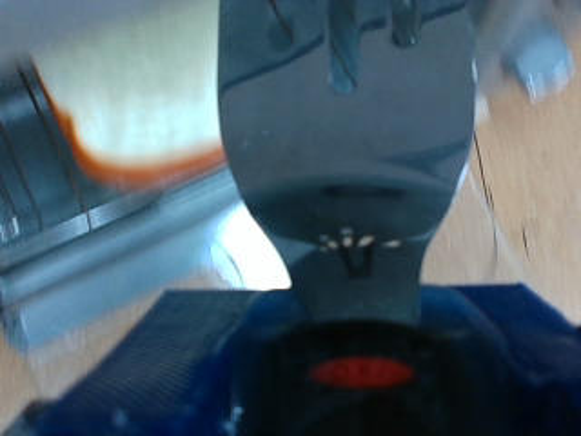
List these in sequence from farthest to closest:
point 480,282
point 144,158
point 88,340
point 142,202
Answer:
1. point 480,282
2. point 88,340
3. point 142,202
4. point 144,158

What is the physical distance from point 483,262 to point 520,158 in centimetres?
9.3

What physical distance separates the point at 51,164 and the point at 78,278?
0.233ft

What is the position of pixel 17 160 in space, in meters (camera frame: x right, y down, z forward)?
(-0.126, -0.025, 0.250)

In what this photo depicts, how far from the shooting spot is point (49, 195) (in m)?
0.248

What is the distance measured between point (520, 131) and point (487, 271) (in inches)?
4.76

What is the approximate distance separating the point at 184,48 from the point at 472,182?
26.2 centimetres

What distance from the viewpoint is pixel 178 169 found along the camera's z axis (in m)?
0.246

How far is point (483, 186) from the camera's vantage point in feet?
1.414

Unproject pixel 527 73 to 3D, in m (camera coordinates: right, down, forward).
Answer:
(0.131, -0.083, 0.323)

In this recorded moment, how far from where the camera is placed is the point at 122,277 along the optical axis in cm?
30.1

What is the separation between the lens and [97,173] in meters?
0.245

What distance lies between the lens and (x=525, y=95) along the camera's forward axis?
458mm

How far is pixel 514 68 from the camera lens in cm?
32.7

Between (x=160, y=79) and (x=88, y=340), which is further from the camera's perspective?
(x=88, y=340)

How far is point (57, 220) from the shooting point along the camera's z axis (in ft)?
0.810

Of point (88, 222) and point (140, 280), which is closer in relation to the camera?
point (88, 222)

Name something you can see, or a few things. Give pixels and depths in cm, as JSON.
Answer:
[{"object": "toast", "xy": [137, 91], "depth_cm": 24.3}]
